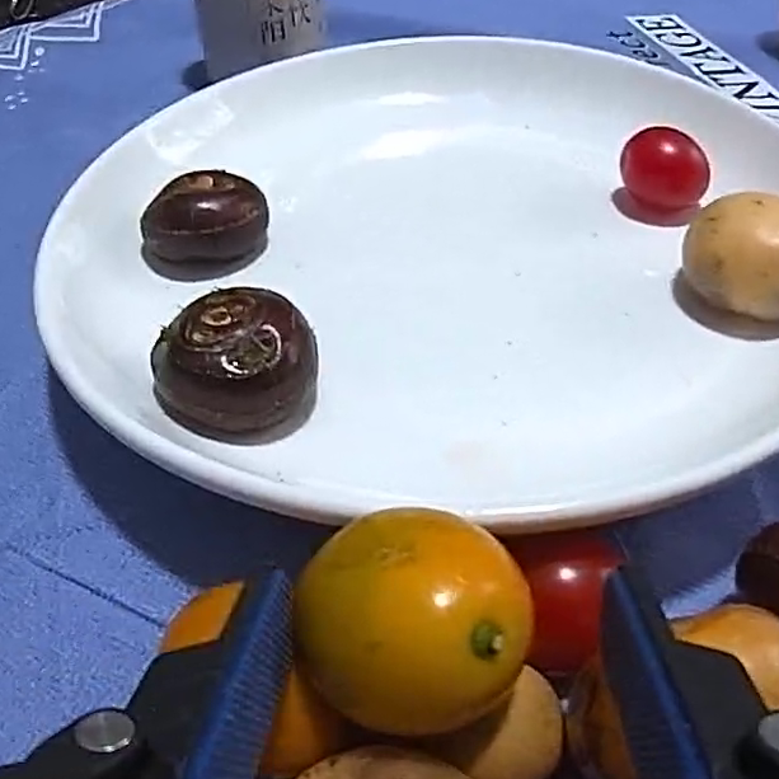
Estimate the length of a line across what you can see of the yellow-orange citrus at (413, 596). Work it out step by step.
Real span ≈ 3.6 cm
Opposite edges: (413, 508), (413, 741)
Apparent span = 741 - 508 = 233 px
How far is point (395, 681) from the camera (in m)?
0.107
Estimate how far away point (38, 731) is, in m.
0.145
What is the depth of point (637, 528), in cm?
18.4
